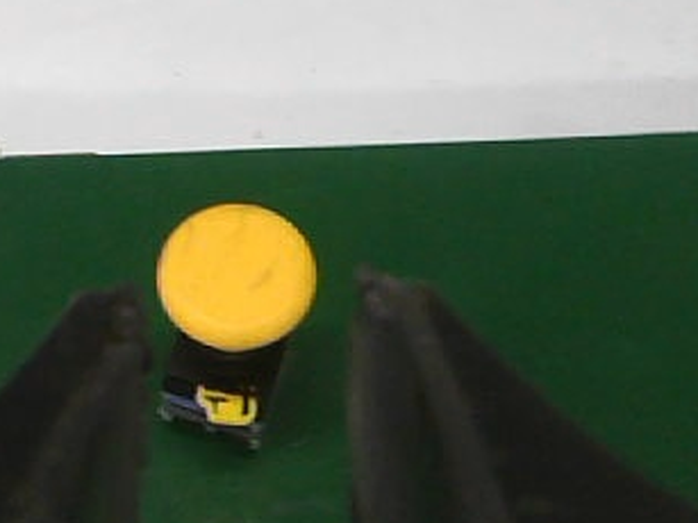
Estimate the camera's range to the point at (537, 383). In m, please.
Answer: approximately 0.354 metres
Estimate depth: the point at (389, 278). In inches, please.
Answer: approximately 14.7 inches
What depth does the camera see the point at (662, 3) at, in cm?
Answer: approximately 52.6 centimetres
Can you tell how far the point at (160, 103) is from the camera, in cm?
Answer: approximately 46.5 centimetres
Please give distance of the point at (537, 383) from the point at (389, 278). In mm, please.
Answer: approximately 56 millimetres
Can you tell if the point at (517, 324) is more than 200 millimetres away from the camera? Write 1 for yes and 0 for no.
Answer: 1
